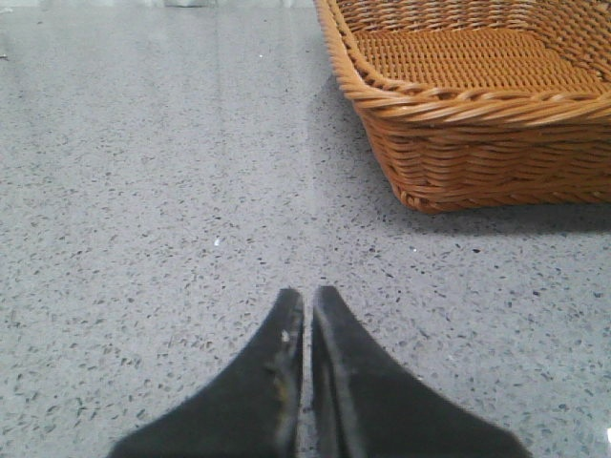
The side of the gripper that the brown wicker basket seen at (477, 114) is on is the right.
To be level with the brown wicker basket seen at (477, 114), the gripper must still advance 0.070 m.
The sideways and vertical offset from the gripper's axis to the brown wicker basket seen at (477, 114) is 0.062 m to the right and 0.045 m up.
